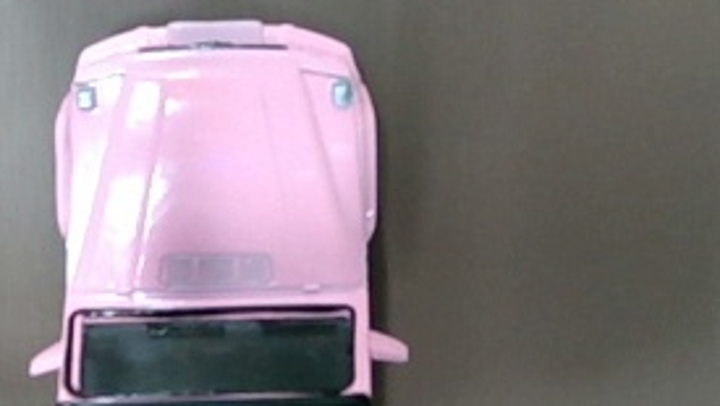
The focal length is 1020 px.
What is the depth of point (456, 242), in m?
0.182
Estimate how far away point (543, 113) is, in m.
0.181
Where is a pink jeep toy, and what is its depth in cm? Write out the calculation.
Location: (216, 140)
Opposite edges: (208, 21), (218, 395)
Size in pixels = sqrt((218 - 208)^2 + (395 - 21)^2) = 374 px
True size ≈ 5.5 cm
Distance from the camera = focal length * true size / size in pixels = 1020 * 5.5 / 374 = 15.0 cm
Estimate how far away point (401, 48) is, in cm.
17.9
